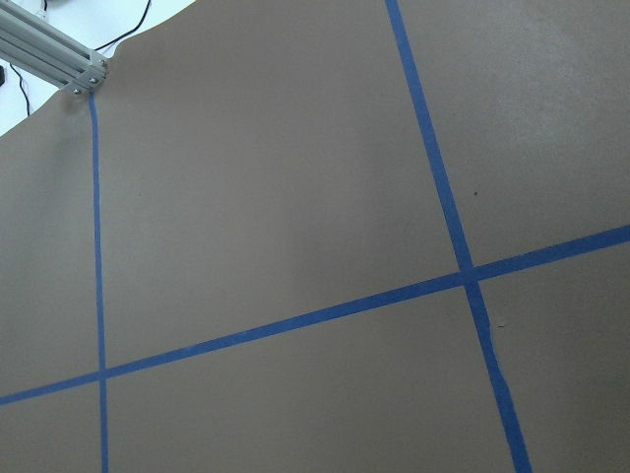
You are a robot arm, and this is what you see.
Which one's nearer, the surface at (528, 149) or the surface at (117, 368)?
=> The surface at (528, 149), by the look of it.
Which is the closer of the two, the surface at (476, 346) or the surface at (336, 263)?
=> That's the surface at (476, 346).
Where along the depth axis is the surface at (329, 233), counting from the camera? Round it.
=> 15 inches.
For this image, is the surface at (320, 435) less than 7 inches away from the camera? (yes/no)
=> no
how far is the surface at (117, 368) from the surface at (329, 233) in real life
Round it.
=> Estimated: 11 inches.
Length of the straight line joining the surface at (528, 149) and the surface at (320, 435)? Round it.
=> Around 10 inches, point to point.
